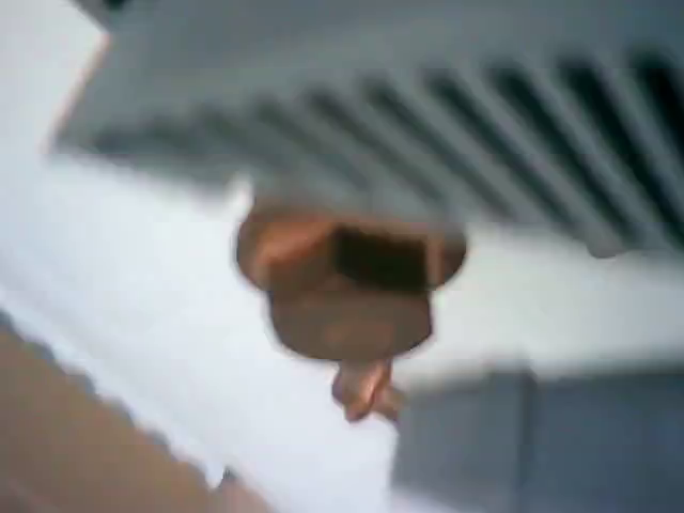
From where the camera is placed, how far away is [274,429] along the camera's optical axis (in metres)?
0.23

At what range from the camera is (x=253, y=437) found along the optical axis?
22.8cm

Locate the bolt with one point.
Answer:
[348,283]

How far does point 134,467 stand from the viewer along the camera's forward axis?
21.2 centimetres

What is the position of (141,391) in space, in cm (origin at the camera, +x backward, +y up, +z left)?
(-23.2, -6.5, 10.1)

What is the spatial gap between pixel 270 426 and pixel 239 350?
1.60 inches

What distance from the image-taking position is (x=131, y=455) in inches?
8.44

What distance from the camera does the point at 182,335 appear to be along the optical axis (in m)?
0.25

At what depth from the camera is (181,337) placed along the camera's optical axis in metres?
0.25

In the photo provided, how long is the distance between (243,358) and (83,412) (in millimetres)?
73

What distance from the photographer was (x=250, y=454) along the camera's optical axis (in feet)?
0.73

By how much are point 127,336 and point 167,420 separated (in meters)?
0.05

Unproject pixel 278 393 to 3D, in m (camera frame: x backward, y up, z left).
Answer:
(-0.237, -0.067, 0.037)

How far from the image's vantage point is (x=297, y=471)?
0.728ft
